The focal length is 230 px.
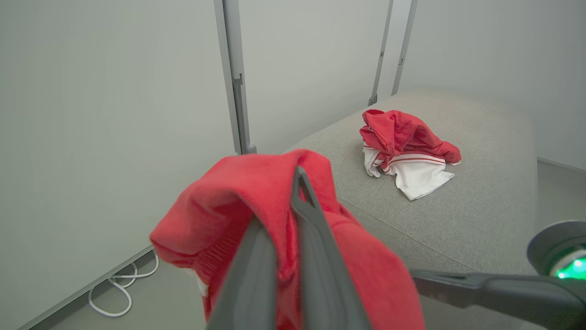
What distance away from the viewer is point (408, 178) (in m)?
0.444

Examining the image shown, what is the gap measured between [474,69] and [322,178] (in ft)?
4.544

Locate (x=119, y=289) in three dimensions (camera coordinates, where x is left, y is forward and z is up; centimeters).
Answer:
(49.9, 61.0, -37.7)

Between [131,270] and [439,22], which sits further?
[439,22]

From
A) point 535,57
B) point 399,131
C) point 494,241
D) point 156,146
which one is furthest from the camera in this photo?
point 535,57

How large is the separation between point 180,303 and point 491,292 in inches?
28.35

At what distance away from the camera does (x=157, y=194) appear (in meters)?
0.621

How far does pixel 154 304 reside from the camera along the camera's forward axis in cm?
58.5

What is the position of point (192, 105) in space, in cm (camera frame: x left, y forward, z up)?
(28.1, 61.4, 14.7)

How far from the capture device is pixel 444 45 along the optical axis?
1.133m

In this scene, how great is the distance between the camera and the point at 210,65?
616 millimetres

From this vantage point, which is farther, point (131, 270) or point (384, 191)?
point (131, 270)

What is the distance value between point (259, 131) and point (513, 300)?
0.816 meters

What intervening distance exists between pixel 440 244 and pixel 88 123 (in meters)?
0.704

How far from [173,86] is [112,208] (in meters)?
0.342

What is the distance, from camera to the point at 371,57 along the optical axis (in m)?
1.267

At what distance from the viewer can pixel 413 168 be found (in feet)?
1.555

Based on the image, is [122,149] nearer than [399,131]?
No

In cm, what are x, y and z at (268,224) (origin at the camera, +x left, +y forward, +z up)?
(0.8, 6.8, -2.0)

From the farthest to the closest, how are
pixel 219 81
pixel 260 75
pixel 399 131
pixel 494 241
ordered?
pixel 260 75 → pixel 219 81 → pixel 399 131 → pixel 494 241

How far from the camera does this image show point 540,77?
2.989ft

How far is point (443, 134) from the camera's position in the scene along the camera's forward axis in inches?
24.19

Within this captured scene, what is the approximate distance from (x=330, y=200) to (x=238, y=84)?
68.3 cm
